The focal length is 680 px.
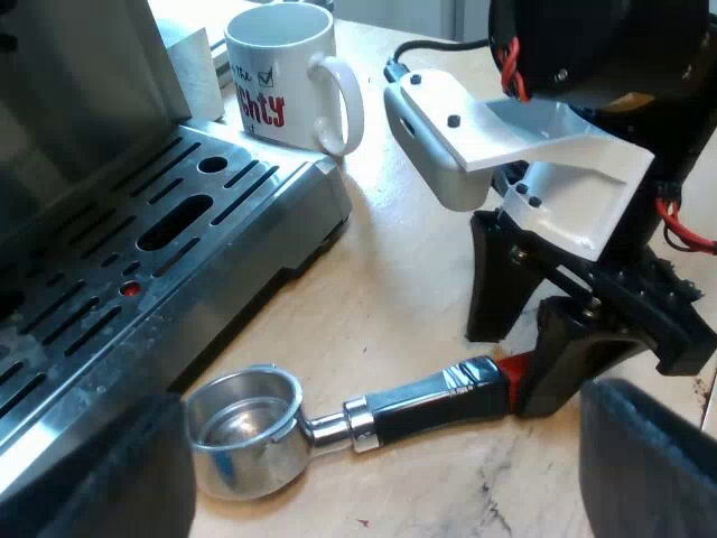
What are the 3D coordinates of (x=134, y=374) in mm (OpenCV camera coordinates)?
(-111, 43, 327)

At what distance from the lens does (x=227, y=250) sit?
37.7cm

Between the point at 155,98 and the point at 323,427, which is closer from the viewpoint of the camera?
the point at 323,427

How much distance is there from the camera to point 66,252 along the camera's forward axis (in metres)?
0.380

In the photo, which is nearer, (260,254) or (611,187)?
(611,187)

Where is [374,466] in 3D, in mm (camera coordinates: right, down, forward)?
(3, 89, 336)

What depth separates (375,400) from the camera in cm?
33.6

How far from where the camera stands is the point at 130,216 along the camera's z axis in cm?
40.2

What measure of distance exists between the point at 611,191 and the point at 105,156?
1.025ft

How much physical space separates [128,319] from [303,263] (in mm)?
137

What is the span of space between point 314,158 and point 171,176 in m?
0.090

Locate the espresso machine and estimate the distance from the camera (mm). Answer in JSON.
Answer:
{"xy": [136, 224], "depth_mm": 395}

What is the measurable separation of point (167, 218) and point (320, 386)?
5.29 inches

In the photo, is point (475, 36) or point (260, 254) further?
point (475, 36)

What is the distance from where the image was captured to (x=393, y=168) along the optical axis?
1.723ft

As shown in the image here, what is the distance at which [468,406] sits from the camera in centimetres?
33.8

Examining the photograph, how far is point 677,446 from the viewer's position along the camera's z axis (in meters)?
0.091

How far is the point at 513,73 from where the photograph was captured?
25.5cm

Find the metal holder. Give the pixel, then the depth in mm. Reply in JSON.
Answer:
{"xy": [241, 426], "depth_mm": 325}

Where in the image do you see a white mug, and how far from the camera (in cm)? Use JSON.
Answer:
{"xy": [286, 74], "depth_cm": 48.7}
